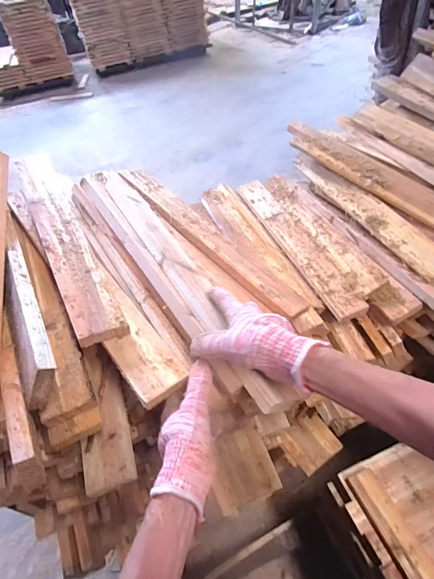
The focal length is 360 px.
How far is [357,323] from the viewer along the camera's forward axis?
718mm

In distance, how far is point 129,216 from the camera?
59.4cm

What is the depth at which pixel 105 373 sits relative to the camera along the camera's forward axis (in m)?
0.508

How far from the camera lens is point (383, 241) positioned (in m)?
0.773

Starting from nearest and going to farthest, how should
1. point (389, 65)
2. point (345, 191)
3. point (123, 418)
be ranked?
1. point (123, 418)
2. point (345, 191)
3. point (389, 65)

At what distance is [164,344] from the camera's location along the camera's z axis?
45.3 cm

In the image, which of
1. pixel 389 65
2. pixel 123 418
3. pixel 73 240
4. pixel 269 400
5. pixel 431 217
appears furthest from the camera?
pixel 389 65

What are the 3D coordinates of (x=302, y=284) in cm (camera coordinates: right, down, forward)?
(17.6, -1.0, 73.5)

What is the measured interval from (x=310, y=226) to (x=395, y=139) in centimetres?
29.7

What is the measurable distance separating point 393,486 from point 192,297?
2.430ft

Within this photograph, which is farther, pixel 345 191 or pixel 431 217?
pixel 345 191

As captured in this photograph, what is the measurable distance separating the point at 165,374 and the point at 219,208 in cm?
53.7

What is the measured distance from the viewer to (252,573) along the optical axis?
107.5 centimetres

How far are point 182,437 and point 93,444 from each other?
0.167 metres

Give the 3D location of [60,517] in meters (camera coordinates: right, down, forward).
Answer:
(-0.278, 0.404, 0.630)

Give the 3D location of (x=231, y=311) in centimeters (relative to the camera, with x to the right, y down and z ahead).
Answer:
(1.8, 2.6, 42.8)

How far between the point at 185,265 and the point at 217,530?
108.4cm

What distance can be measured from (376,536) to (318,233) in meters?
0.689

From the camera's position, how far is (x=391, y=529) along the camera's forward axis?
2.547 ft

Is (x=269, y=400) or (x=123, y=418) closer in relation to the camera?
(x=269, y=400)

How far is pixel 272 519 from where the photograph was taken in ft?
3.859

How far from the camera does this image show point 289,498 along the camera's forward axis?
1.205 m

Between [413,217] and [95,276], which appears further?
[413,217]
